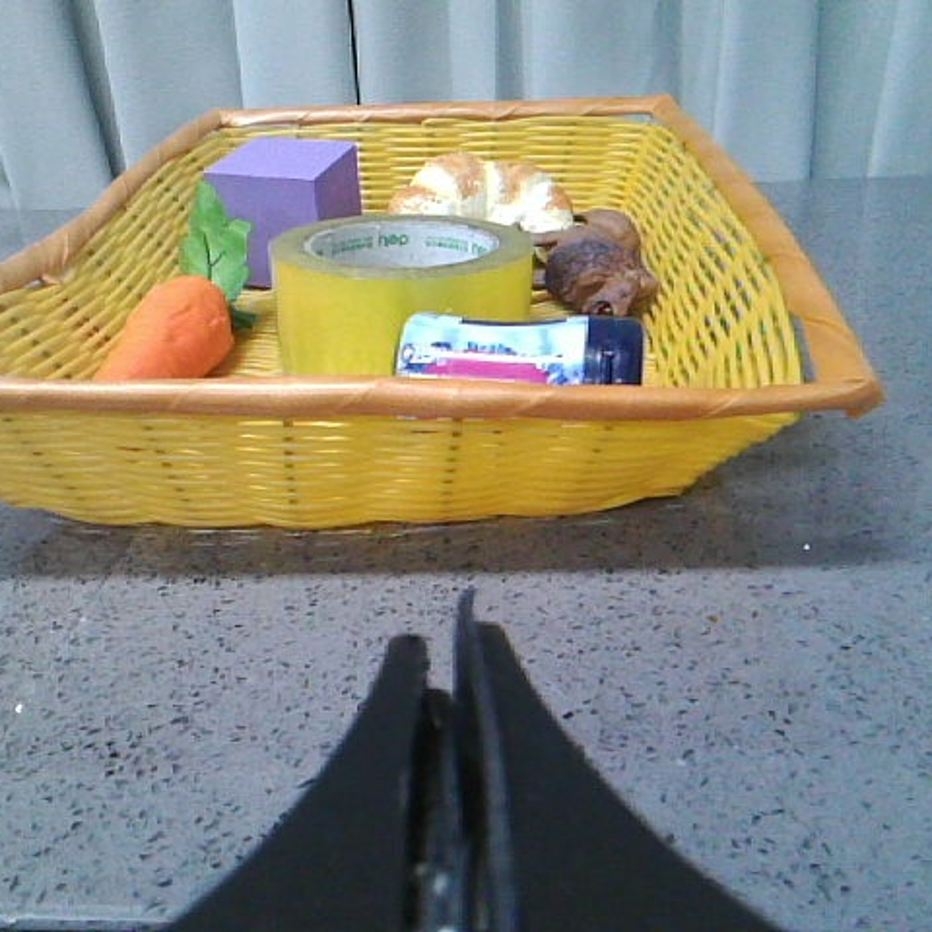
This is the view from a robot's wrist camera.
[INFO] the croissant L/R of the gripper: right
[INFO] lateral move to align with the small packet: right 0.9in
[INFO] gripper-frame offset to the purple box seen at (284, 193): left 3.0in; up 0.8in; forward 15.0in
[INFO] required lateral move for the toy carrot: left
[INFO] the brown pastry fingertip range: 13.6in
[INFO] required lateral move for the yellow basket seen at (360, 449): left
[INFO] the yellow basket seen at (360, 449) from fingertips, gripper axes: left 0.9in; down 0.9in; forward 5.7in
